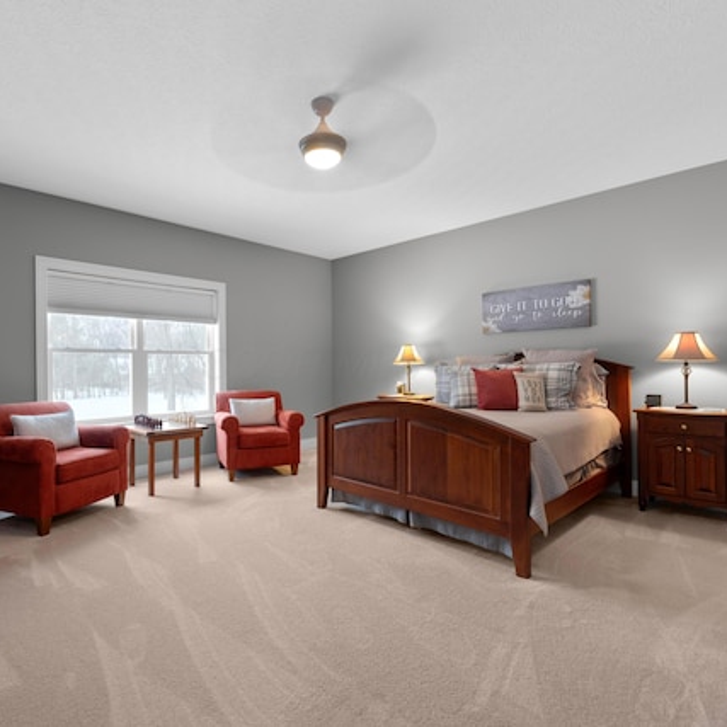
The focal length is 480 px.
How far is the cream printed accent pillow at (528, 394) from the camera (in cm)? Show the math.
Edges: (530, 372), (530, 411)
Actual size ~ 31.0 cm
Size in pixels = 411 - 372 = 39 px
Depth = focal length * actual size / size in pixels = 480 * 31.0 / 39 = 381.5 cm
